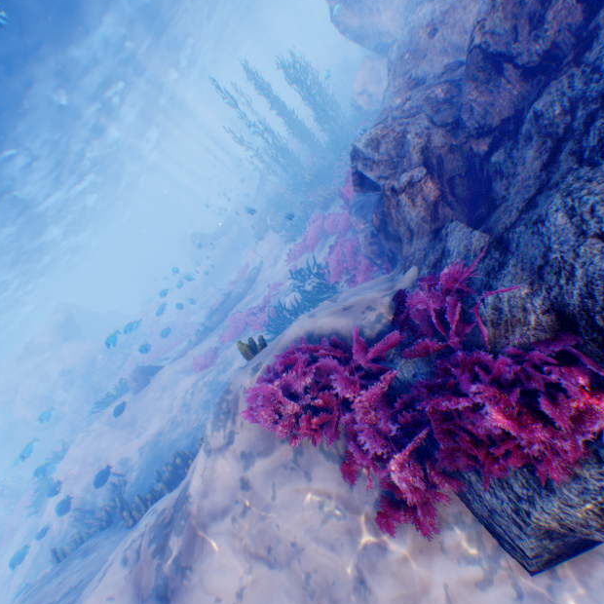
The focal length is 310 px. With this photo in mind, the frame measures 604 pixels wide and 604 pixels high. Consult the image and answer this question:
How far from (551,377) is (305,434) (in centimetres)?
254

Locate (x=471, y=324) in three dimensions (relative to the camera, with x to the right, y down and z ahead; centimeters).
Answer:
(169, 23, 310)

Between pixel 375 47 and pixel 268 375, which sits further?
pixel 375 47

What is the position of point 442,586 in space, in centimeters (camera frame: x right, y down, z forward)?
(146, 295, 320)

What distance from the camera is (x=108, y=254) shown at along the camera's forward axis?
78001 mm

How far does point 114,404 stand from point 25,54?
48.5 ft

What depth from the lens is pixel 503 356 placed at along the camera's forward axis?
2.88 m

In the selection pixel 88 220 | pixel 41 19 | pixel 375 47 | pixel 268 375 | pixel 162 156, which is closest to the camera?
pixel 268 375

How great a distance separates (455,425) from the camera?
2967mm

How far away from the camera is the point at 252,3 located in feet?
109

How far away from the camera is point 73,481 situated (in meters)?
13.5

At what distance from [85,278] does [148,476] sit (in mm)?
73567

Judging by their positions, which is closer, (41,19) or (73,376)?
(41,19)

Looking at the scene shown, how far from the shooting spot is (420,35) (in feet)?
23.3

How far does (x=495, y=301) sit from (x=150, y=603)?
5.89 meters

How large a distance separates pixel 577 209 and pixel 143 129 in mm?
36446

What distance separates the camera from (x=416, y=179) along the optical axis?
5094 mm

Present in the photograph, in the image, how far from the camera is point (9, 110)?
1258 cm

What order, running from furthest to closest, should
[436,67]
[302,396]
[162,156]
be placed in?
1. [162,156]
2. [436,67]
3. [302,396]

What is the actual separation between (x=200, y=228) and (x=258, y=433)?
4700cm

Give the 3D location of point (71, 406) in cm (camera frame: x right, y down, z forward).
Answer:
(-1720, 783, 2321)

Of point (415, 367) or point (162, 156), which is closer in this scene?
point (415, 367)

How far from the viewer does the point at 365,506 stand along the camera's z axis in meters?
3.79
